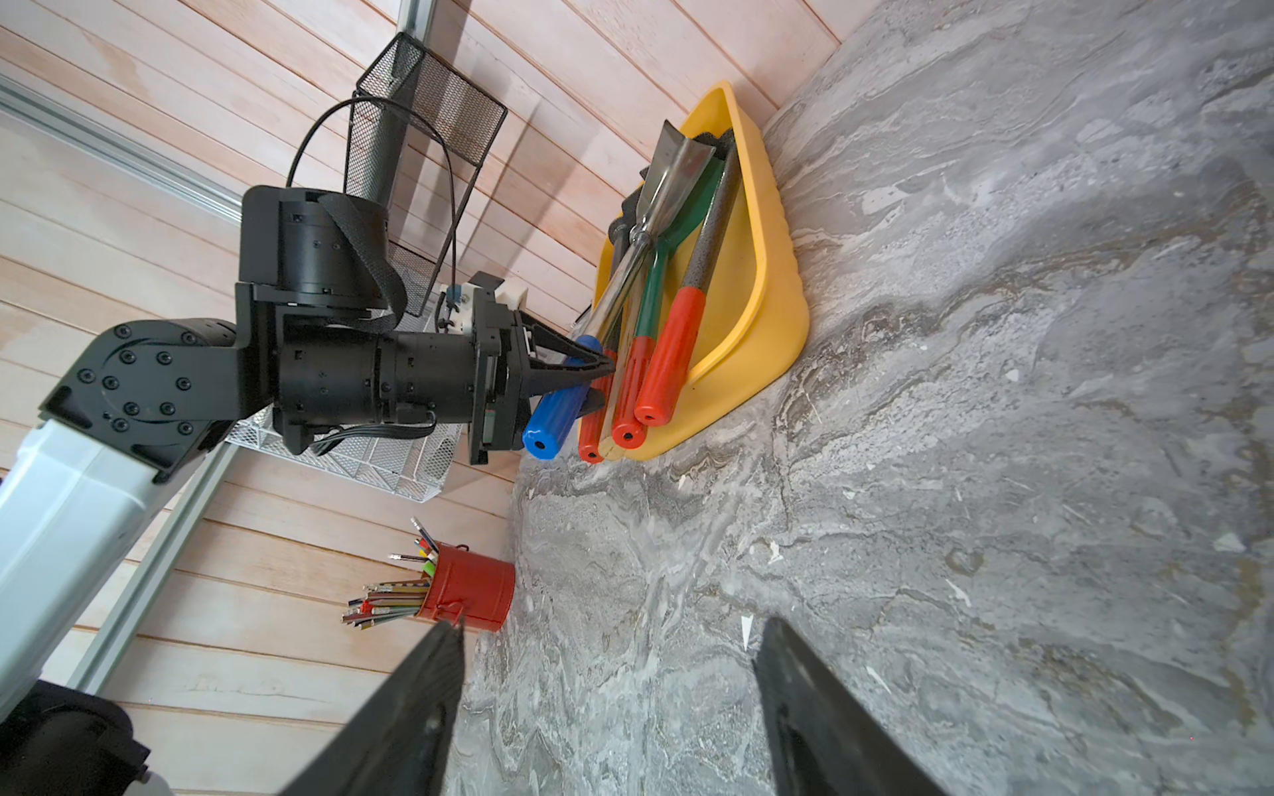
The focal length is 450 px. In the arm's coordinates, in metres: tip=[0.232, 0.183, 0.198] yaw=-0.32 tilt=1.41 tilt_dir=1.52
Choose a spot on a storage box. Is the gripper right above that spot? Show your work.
Storage box: at (771, 290)
Spot straight below the gripper: (1054, 749)
Error right in the picture ≈ 0.004 m
Error up in the picture ≈ 0.228 m
Picture right, in the arm's axes = (cos(yaw), sin(yaw)) = (cos(-0.32), sin(-0.32)) = (0.949, -0.315)
Picture up, in the arm's axes = (-sin(yaw), cos(yaw)) = (0.315, 0.949)
Move = error right * picture right + error up * picture up = 0.004 * (0.949, -0.315) + 0.228 * (0.315, 0.949) = (0.076, 0.215) m
Target = tip + move = (0.232, 0.183) + (0.076, 0.215) = (0.308, 0.398) m
Length of the move = sqrt(0.076^2 + 0.215^2) = 0.228 m
Lined up (within 0.02 m)? 0.228 >= 0.02, so no
